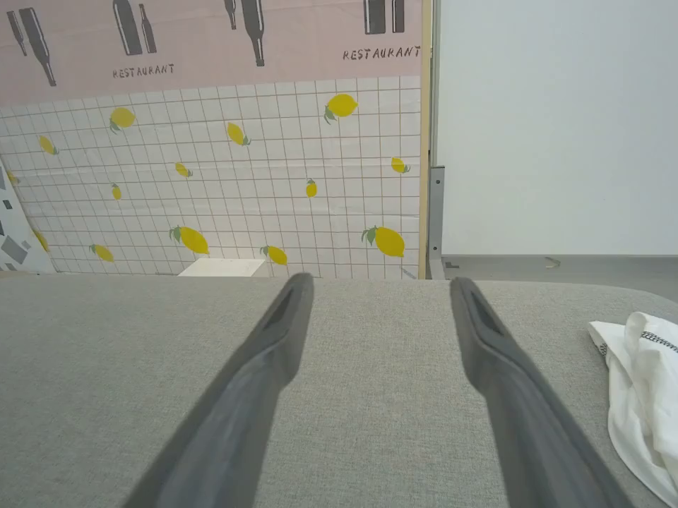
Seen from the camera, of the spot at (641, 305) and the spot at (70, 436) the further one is the spot at (641, 305).
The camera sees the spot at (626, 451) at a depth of 208 mm.
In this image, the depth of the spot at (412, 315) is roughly 378 mm.
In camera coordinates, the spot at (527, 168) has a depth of 969 mm.
